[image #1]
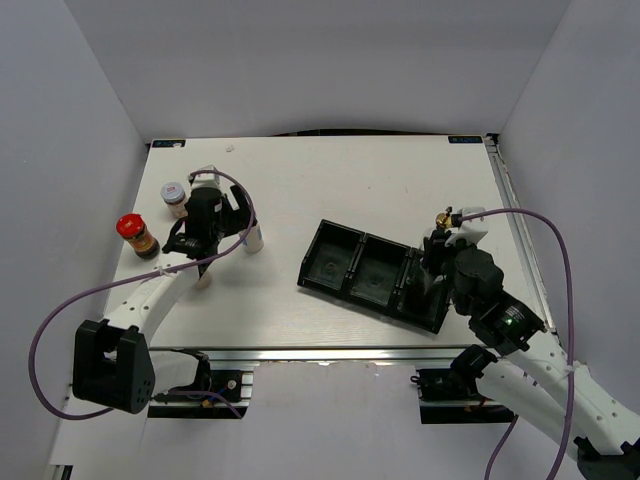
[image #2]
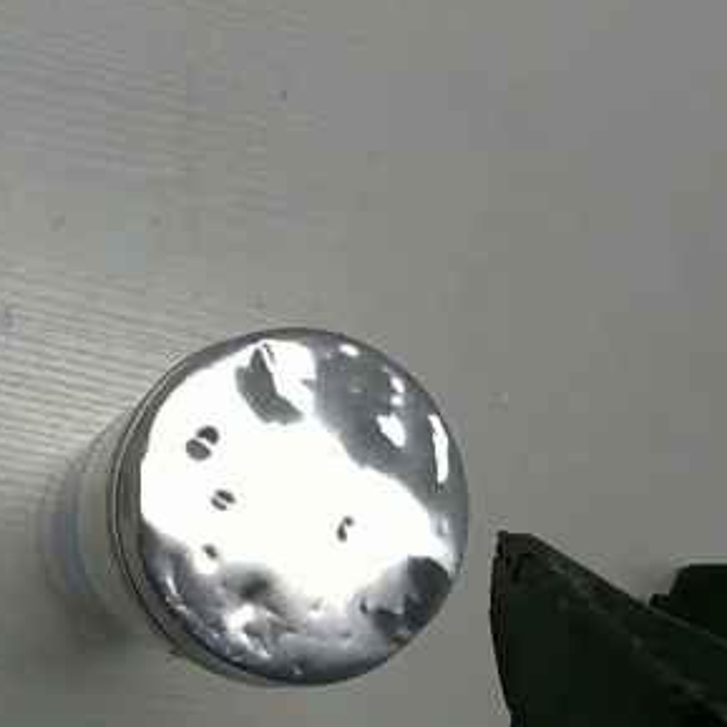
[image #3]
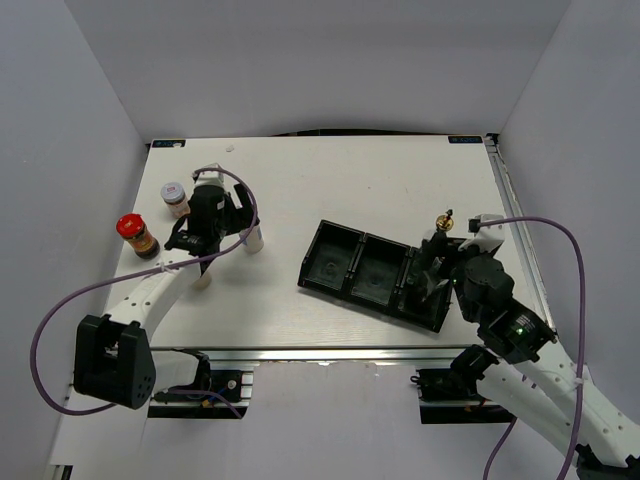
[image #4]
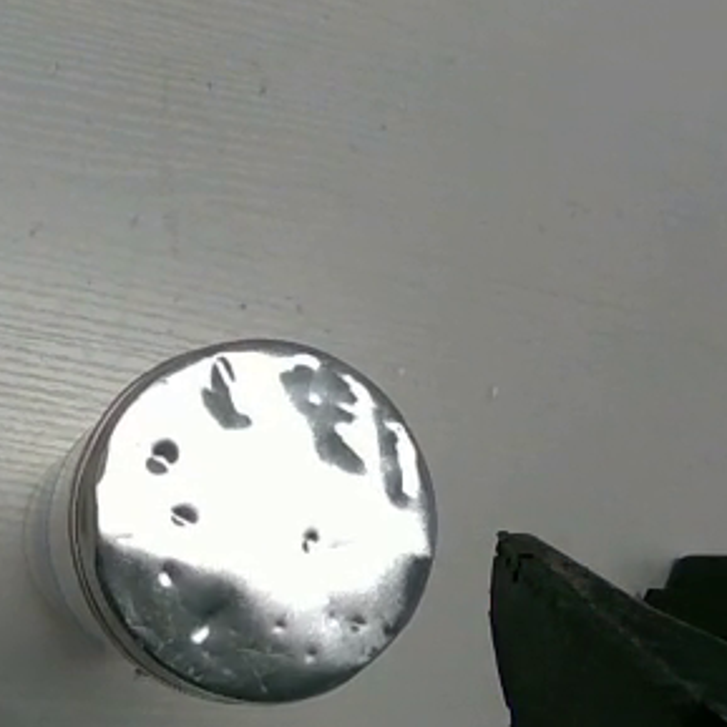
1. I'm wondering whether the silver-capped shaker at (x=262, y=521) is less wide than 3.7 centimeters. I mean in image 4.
nope
